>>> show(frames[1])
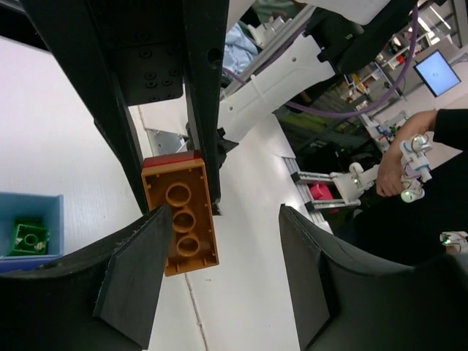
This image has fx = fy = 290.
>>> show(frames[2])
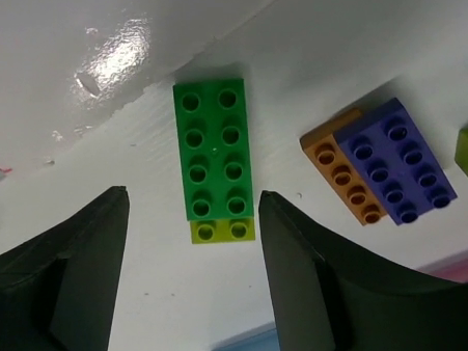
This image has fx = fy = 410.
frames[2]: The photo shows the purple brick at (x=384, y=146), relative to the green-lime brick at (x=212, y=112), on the right.
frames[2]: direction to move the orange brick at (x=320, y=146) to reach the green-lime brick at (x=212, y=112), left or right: left
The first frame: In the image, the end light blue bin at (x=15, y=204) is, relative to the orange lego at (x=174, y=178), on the left.
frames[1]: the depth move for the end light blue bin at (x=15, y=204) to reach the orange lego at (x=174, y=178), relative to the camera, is closer
